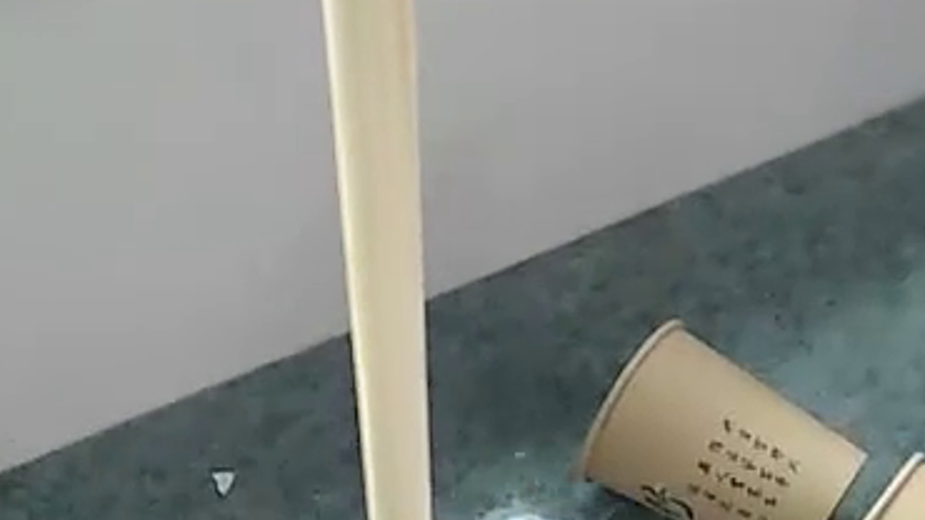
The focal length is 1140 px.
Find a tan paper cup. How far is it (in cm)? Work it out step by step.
Pixel: (691, 438)
Edge pixels: (613, 389), (828, 518)
Size in the image = √((828 - 613)² + (518 - 389)²) = 251 px
Actual size ≈ 8.9 cm
Depth = focal length × actual size / size in the image = 1140 × 8.9 / 251 = 40.4 cm
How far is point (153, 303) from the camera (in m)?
0.52
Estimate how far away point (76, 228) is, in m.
0.48
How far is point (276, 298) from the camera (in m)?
0.55
